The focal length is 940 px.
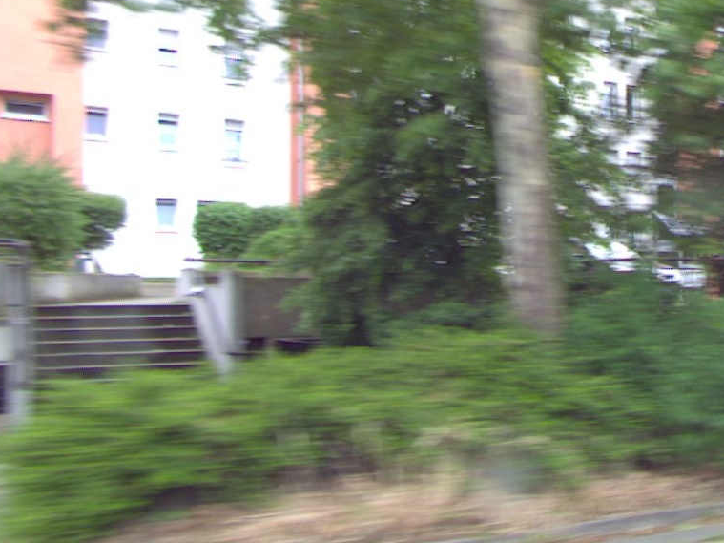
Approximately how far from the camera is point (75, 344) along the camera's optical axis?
15.3 meters

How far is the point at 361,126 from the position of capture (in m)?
14.0

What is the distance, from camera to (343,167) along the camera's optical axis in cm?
1555

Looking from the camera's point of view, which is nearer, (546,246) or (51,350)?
(546,246)

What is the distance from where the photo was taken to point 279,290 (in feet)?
53.9

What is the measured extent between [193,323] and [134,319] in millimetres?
924

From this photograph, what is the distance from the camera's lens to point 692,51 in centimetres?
672

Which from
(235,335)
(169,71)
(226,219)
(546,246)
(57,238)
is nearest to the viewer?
(546,246)

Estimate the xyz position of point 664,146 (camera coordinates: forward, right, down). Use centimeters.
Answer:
(750, 250, -100)

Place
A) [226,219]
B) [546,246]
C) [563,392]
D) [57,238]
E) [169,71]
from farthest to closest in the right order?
[169,71] → [226,219] → [57,238] → [546,246] → [563,392]

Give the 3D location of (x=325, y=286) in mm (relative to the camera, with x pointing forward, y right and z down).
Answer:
(14354, -504, 219)

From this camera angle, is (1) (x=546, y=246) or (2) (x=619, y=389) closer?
(2) (x=619, y=389)

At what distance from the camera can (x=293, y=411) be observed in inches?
211

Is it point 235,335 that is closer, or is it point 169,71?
point 235,335

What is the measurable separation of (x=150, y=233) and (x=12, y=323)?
20.2 meters

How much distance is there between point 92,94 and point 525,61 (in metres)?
26.5

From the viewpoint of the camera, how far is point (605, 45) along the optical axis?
25.3 ft

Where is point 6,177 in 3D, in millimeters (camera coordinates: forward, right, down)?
(19459, -6697, -1741)

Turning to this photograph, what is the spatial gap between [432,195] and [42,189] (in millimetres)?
8870

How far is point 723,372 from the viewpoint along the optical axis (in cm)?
584

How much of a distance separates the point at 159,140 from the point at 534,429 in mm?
27678

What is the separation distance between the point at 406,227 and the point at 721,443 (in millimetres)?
9021

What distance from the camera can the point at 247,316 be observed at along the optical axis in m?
17.6
